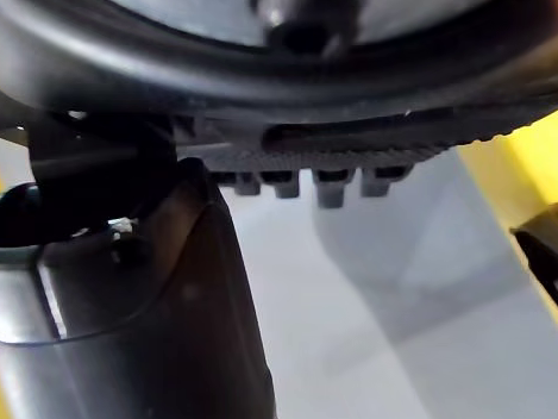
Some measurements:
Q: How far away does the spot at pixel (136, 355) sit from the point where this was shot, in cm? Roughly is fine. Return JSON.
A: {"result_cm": 6}
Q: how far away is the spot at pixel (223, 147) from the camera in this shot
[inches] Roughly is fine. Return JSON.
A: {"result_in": 3}
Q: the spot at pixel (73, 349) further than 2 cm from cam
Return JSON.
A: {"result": true}
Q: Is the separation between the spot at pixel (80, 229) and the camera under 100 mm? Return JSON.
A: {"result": true}
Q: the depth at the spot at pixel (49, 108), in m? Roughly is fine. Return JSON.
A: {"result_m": 0.07}
